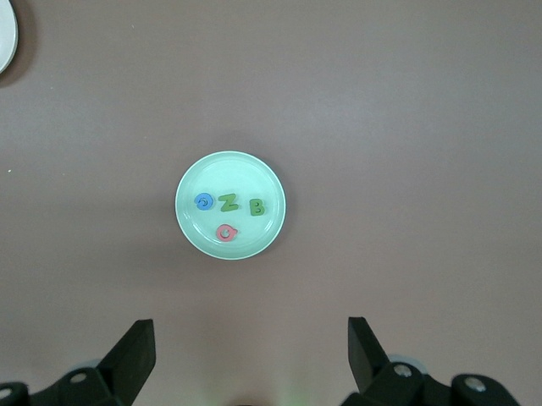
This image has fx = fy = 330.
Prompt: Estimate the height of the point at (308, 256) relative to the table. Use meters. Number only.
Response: 0.000

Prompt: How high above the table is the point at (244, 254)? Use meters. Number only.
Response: 0.022

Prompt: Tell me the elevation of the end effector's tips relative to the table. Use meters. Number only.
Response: 0.452

